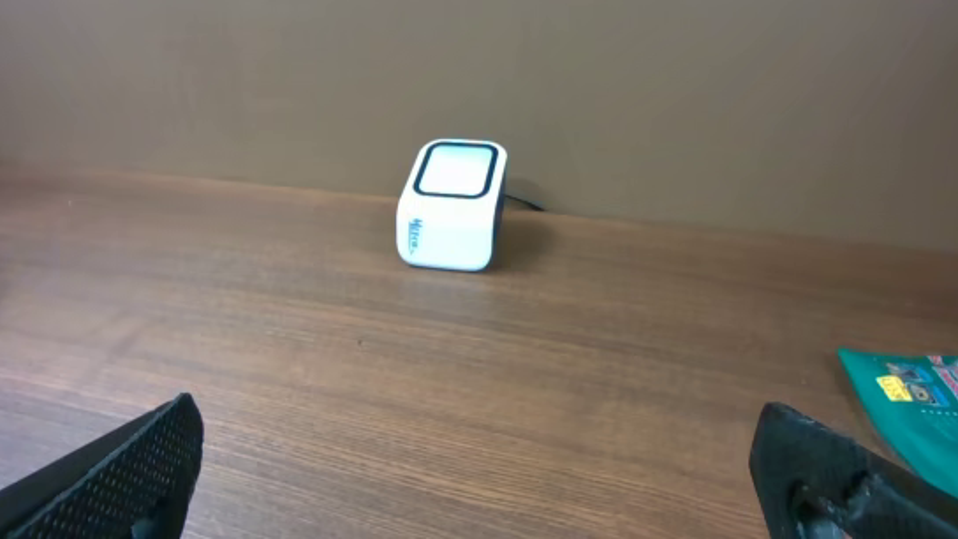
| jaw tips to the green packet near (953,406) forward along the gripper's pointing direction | 19 centimeters. |
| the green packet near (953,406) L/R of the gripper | Right. |
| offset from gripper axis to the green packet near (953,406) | Right by 28 centimeters; down by 17 centimeters. |
